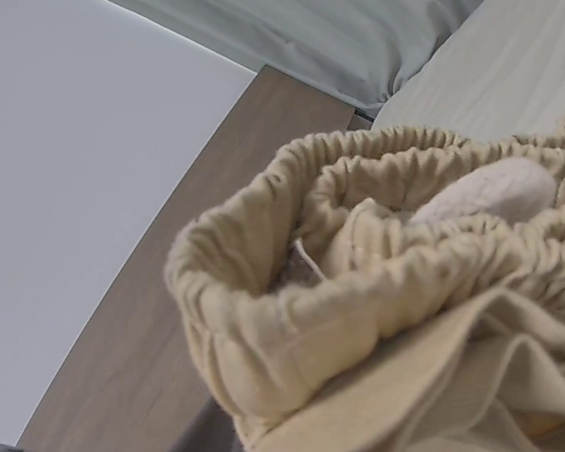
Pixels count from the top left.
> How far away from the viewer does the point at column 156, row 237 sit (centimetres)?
It's 100.4 centimetres away.
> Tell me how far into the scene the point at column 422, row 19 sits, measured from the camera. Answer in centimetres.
92.5 centimetres from the camera.
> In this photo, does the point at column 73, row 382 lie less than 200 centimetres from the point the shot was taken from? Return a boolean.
true
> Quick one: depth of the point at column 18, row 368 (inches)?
Around 32.1 inches.
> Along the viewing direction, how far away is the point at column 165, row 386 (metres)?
0.873 metres from the camera.
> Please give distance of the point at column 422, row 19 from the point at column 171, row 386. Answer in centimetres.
That's roughly 121.9 centimetres.
